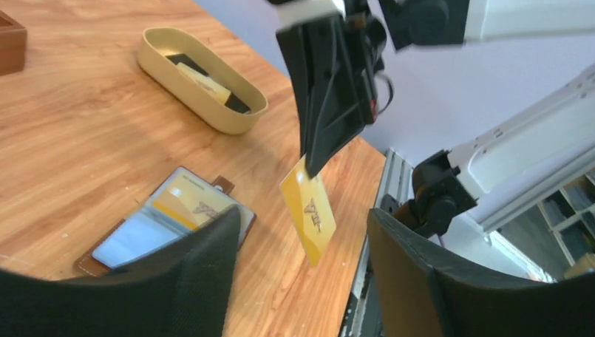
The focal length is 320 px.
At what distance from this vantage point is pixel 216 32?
65.8 centimetres

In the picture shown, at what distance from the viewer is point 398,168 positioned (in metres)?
0.710

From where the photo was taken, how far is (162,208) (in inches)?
11.78

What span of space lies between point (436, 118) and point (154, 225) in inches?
24.75

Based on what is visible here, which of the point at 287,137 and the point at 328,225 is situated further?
the point at 287,137

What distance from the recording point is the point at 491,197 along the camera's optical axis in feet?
2.352

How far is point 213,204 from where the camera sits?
0.331 meters

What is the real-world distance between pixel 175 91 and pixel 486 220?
0.717 meters

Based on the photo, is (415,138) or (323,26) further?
(415,138)

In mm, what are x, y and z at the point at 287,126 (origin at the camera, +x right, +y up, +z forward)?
(-17, 74, 561)

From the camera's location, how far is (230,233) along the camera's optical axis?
0.424 ft

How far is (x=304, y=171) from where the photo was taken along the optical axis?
0.828ft

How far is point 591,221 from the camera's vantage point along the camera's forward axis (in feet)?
11.922

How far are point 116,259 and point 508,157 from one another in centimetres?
41.9

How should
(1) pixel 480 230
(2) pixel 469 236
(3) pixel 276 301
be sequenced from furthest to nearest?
(1) pixel 480 230, (2) pixel 469 236, (3) pixel 276 301

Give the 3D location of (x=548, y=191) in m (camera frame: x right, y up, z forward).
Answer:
(0.533, -0.049, 0.652)

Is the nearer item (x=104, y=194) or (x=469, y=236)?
(x=104, y=194)

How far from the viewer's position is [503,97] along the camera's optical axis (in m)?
0.640

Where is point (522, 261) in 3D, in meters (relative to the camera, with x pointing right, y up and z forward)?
(0.543, -0.224, 0.741)

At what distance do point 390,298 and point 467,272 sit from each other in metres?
0.044

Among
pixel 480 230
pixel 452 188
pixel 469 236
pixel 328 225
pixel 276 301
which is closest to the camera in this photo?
pixel 328 225

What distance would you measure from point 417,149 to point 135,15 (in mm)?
630

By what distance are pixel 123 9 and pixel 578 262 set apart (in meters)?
4.494
